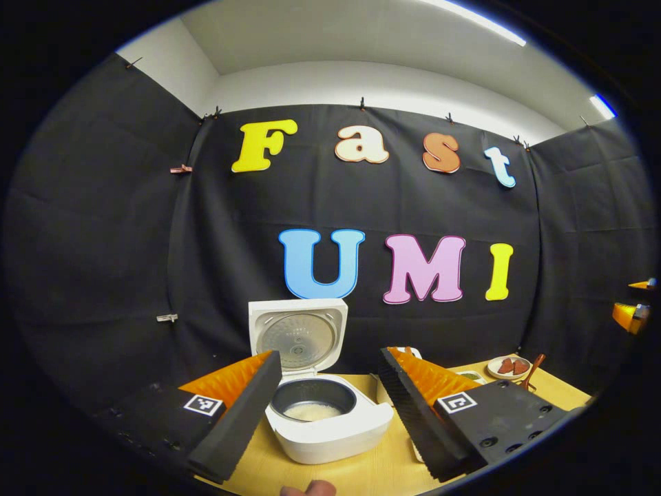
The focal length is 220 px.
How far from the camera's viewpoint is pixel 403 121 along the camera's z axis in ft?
2.86

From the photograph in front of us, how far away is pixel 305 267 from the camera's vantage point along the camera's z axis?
2.695 ft

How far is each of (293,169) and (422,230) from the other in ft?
1.95

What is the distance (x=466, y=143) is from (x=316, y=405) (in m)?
1.38

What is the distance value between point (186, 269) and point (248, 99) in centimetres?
108.1

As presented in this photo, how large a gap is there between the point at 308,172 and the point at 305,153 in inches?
4.37

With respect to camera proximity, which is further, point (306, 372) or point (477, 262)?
point (477, 262)

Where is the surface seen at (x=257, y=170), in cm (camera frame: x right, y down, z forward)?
(-30.8, -37.8, 85.5)

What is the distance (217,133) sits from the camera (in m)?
0.88

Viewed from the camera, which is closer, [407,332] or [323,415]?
[323,415]

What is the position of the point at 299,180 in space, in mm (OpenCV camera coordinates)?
(-123, -314, 853)

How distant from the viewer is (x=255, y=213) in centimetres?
83.8

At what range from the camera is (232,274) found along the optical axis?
803mm

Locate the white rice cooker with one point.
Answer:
[327,426]

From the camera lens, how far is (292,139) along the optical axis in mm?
871

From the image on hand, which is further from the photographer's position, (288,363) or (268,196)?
(268,196)

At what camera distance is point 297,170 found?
85.7 cm

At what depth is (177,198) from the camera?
32.09 inches
